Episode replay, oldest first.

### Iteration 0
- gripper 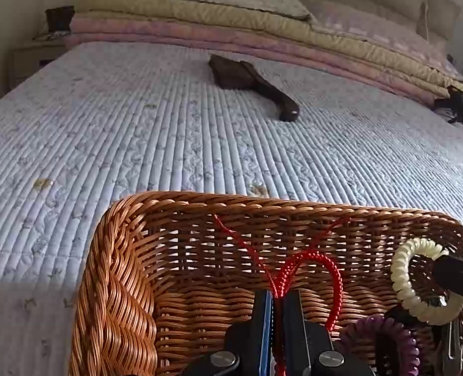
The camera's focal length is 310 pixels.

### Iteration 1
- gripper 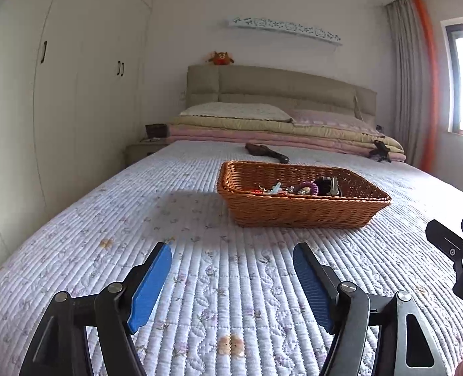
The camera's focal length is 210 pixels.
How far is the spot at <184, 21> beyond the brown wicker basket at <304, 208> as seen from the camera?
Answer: 127.0 cm
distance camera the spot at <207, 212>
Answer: 34.0 cm
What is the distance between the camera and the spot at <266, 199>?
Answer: 25.3 cm
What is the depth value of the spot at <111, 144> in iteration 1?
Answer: 141.8 cm
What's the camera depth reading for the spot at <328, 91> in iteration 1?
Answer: 163.0 cm
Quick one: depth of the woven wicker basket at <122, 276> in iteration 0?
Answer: 15.0 cm
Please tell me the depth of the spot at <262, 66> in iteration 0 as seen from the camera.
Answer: 78.6 cm
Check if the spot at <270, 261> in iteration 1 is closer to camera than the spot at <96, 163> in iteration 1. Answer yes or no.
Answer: yes
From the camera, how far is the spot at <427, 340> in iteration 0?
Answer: 13.8 cm
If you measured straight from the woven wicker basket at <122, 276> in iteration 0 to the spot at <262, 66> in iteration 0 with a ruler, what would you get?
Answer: 75.0 cm
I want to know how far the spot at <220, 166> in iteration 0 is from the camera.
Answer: 33.6 cm
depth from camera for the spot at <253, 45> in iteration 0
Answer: 86.5 cm
